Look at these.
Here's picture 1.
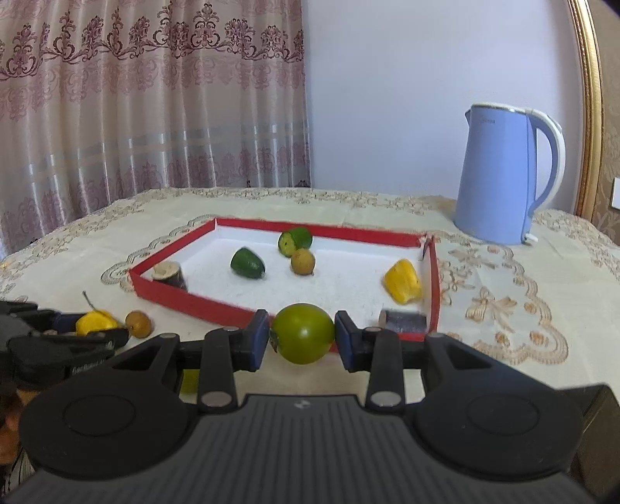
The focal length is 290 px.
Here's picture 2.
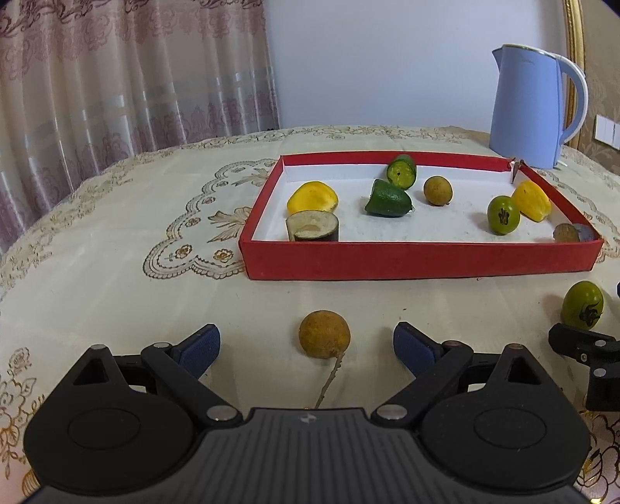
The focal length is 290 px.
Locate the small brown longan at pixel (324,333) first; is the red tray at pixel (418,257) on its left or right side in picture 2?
right
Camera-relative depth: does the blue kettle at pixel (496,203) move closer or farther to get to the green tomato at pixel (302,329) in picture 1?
closer
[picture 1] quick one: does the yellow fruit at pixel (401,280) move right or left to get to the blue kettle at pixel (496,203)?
right
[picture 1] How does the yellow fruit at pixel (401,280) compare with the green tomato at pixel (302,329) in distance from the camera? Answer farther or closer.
farther
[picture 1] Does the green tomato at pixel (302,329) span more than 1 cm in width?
yes
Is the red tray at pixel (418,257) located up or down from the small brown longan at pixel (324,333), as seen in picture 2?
up
